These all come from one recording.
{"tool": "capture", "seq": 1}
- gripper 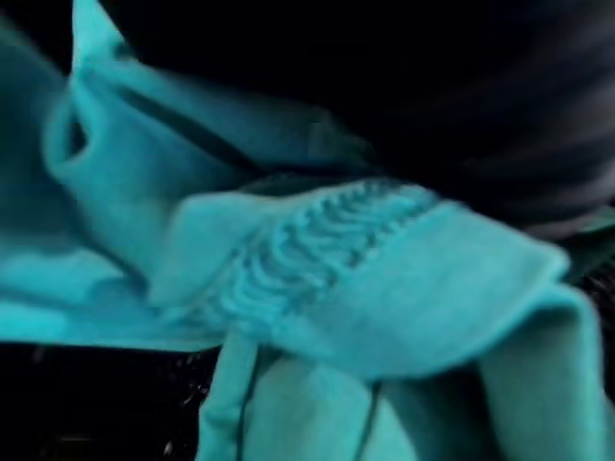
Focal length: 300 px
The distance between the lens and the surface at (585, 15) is 4 centimetres.
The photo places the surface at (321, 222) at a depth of 6 centimetres.
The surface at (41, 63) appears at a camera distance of 8 centimetres.
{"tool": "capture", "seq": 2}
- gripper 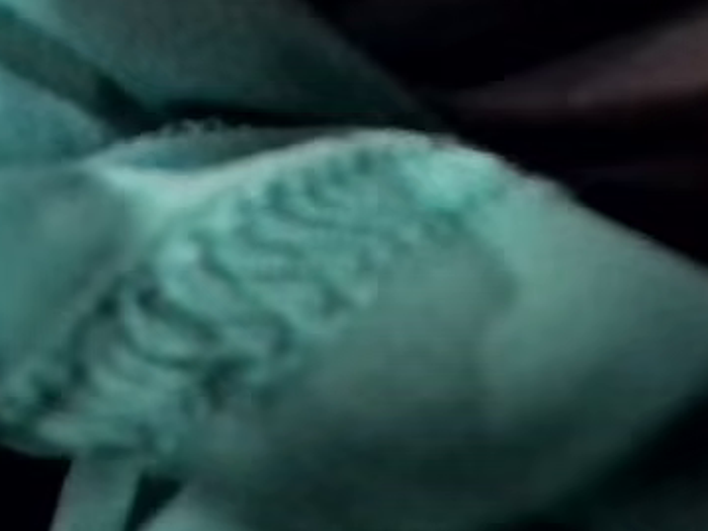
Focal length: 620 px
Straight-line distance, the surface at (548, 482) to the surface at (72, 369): 5 centimetres.
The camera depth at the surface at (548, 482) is 7 centimetres.
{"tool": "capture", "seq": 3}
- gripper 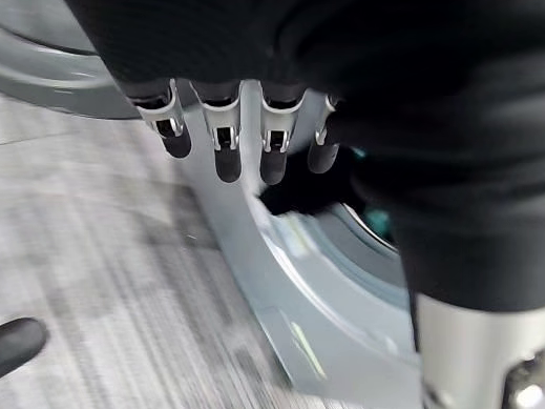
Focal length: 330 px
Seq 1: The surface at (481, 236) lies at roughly 6 centimetres from the camera.
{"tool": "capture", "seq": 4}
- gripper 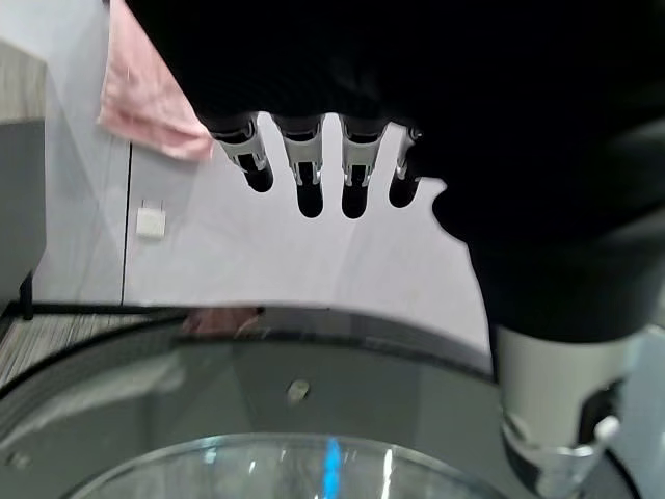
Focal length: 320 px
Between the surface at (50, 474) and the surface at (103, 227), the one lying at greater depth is the surface at (103, 227).
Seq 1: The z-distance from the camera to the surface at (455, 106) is 7 centimetres.
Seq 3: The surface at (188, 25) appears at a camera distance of 7 centimetres.
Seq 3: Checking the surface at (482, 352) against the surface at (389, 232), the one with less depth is the surface at (482, 352).
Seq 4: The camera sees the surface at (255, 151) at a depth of 15 centimetres.
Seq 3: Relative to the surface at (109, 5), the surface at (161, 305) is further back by 51 centimetres.
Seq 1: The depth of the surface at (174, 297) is 7 centimetres.
